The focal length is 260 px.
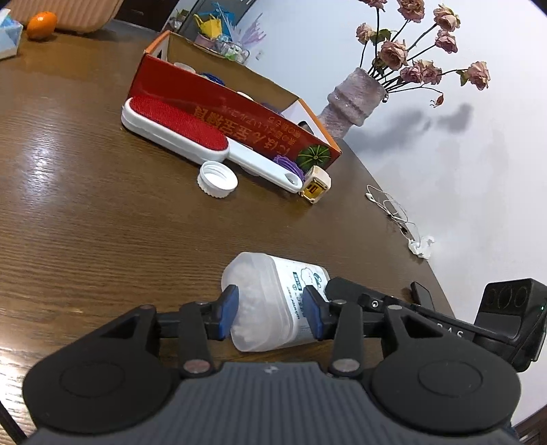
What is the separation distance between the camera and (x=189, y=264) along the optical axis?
18.5 cm

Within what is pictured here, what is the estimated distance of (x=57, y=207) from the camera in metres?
0.14

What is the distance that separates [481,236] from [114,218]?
0.78 metres

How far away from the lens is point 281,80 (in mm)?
1378

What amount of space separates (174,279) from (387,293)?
0.31 m

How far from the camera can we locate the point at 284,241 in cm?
27.6

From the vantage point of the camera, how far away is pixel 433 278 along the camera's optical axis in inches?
22.84

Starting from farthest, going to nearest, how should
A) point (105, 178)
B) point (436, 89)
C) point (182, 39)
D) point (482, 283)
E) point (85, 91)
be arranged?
point (436, 89) → point (482, 283) → point (182, 39) → point (85, 91) → point (105, 178)

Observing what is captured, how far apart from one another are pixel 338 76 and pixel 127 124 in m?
1.12

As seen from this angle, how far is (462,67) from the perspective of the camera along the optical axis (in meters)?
0.55

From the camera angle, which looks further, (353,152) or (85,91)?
(353,152)

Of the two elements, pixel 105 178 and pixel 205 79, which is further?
pixel 205 79

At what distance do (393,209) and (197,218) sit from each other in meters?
0.65

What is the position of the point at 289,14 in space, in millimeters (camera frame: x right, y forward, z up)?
(129, 1470, 1657)

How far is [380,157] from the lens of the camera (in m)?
0.81

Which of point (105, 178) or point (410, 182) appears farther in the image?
point (410, 182)

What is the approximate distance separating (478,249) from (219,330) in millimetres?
725

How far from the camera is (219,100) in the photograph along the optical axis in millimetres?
281

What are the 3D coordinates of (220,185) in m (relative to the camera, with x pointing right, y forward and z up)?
(-0.050, 0.242, 0.041)

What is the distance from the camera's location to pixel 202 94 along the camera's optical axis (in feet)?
0.88

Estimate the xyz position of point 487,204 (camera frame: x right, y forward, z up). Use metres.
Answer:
(0.589, 0.516, 0.064)

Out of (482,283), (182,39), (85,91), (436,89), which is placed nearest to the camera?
(85,91)

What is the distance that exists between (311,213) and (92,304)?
29.5cm
